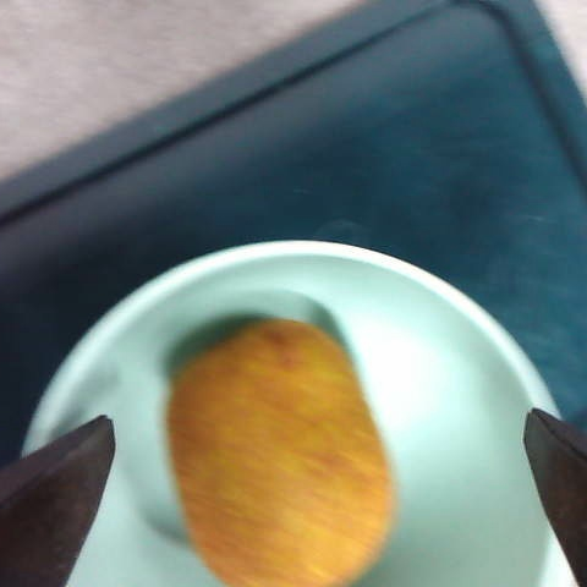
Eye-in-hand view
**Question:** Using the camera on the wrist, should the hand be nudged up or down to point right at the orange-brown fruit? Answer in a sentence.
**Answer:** Going by the hand-eye camera, the hand must shift toward the orange-brown fruit down.

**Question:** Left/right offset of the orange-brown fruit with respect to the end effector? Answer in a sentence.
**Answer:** The left-right offset of the orange-brown fruit with respect to the end effector is 0.5 in left.

